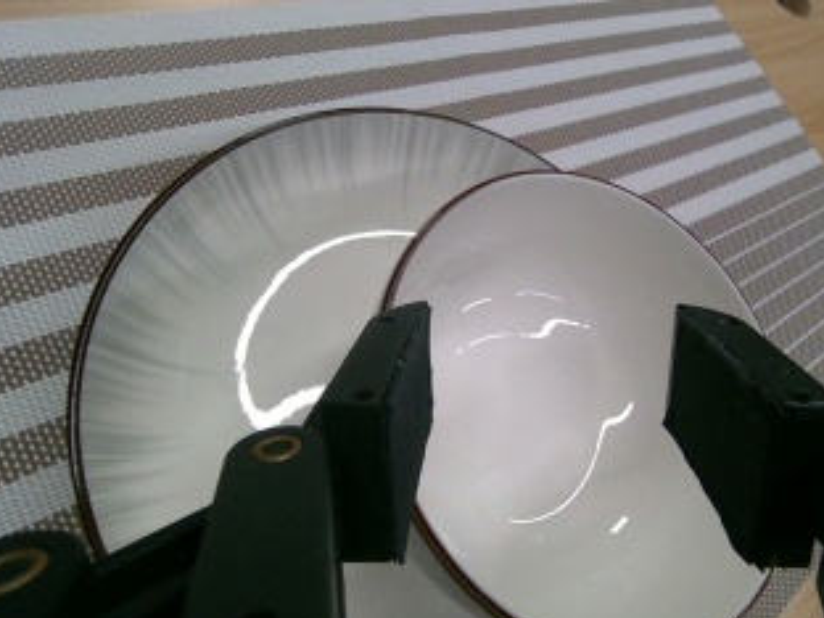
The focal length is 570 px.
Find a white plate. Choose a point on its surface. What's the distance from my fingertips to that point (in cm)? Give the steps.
Where the fingertips would meet: pixel (554, 349), depth ≈ 11.2 cm
White plate: pixel (244, 283), depth ≈ 17.1 cm
Forward = object depth - fingertip depth = 17.1 - 11.2 = 5.9 cm
Right of the fingertips ≈ -8.7 cm
Down from the fingertips ≈ -1.6 cm
Distance = √(forward² + right² + down²) = √(5.9² + (-8.7)² + (-1.6)²) = 10.6 cm
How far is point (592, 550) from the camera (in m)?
0.177
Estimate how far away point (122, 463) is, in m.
0.135
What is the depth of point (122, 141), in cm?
18.0
